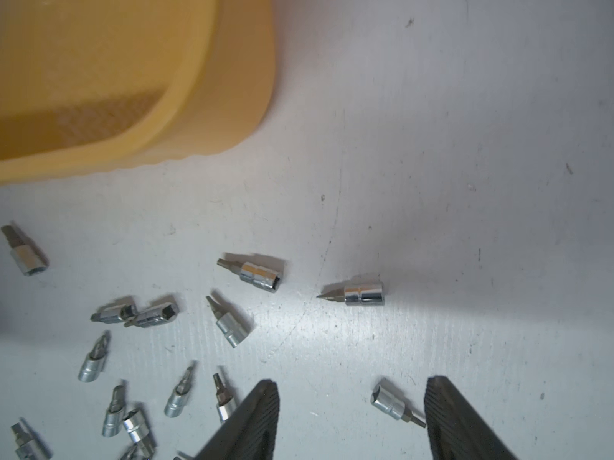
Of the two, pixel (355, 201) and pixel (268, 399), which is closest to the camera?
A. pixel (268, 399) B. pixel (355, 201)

A.

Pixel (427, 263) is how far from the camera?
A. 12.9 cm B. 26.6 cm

A.

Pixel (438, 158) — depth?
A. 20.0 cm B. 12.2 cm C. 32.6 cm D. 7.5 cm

B.

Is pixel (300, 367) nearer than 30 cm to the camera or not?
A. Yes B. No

A.

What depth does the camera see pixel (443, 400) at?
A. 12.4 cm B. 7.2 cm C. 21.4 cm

B.

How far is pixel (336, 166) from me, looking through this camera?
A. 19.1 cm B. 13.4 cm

B.

